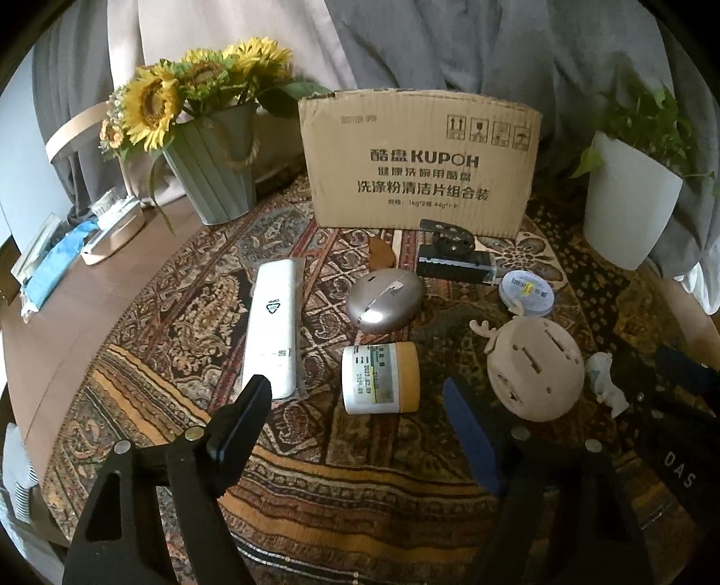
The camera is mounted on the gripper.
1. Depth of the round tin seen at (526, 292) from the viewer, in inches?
Relative to the camera, the round tin seen at (526, 292) sits at a depth of 7.6 inches.
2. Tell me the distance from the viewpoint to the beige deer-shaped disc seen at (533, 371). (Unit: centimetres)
The beige deer-shaped disc seen at (533, 371) sits 13.0 centimetres from the camera.
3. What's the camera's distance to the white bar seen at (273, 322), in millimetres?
Along the camera's viewing axis, the white bar seen at (273, 322) is 198 millimetres out.
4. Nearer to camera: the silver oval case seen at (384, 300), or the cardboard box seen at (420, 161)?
Between the silver oval case seen at (384, 300) and the cardboard box seen at (420, 161), the one that comes first in depth is the silver oval case.
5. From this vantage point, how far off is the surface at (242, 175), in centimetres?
From where the picture was taken, the surface at (242, 175) is about 32.8 centimetres away.
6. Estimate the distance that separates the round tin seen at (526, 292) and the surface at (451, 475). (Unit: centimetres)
Measured in 3D, the distance from the round tin seen at (526, 292) to the surface at (451, 475) is 14.9 centimetres.
